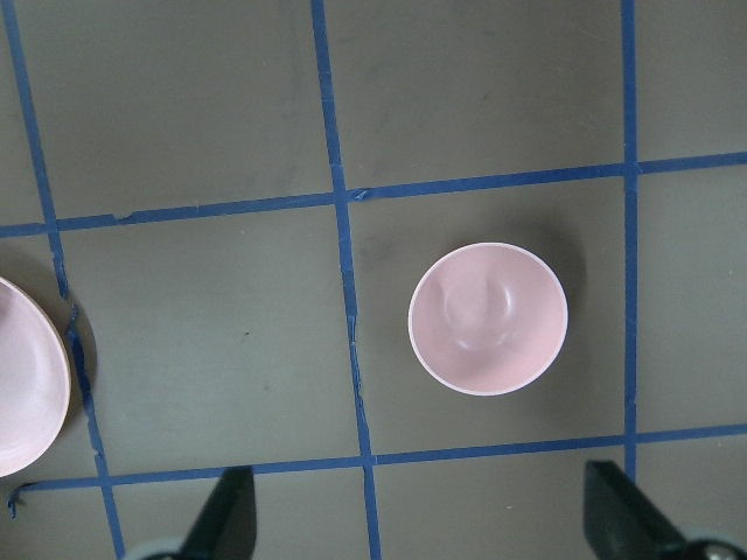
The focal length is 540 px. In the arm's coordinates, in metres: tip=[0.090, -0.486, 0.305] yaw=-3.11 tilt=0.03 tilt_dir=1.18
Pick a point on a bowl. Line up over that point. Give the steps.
Bowl: at (488, 306)
Going straight down, the gripper lands at: (397, 304)
Offset right in the image ≈ 0.076 m
Offset up in the image ≈ -0.002 m
Image right, in the arm's axes = (cos(yaw), sin(yaw)) = (cos(-3.11), sin(-3.11)) = (-1.000, -0.032)
Image up, in the arm's axes = (-sin(yaw), cos(yaw)) = (0.032, -1.000)
Move = offset right × image right + offset up × image up = 0.076 × (-1.000, -0.032) + (-0.002) × (0.032, -1.000) = (-0.076, 0.000) m
Goal = tip + move = (0.090, -0.486) + (-0.076, 0.000) = (0.014, -0.486) m
Length of the move = √((-0.076)² + 0.000²) = 0.076 m
Lined up to begin with (within 0.02 m)? 0.076 ≥ 0.02, so no
